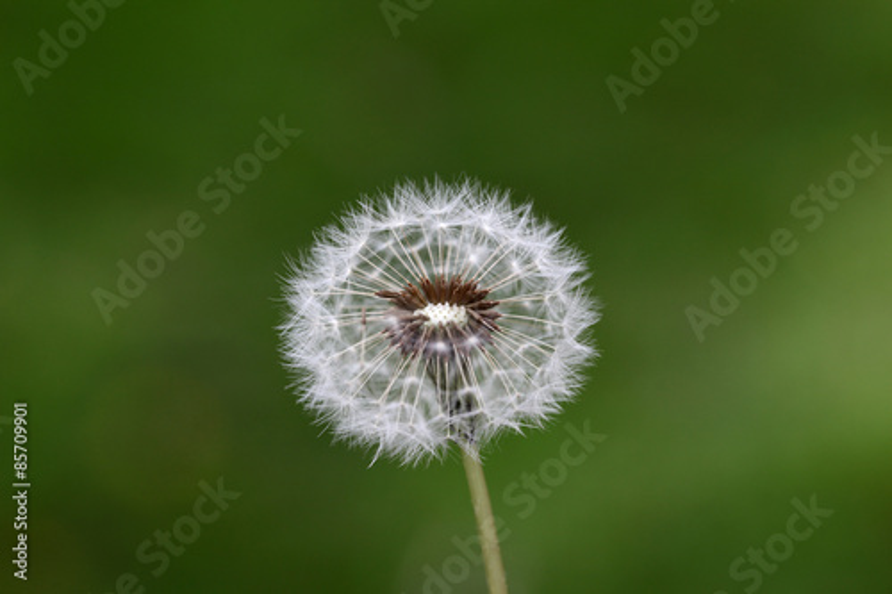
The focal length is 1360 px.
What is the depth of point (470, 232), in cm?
22.3
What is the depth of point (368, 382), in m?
0.210
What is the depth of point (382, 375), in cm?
21.0
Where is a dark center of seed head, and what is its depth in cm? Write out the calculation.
Pixel: (439, 318)
Edges: (388, 318), (500, 316)
Size in the image = √((500 − 388)² + (318 − 316)²) = 112 px
True size ≈ 1.6 cm
Depth = focal length × true size / size in the image = 1360 × 1.6 / 112 = 19.4 cm
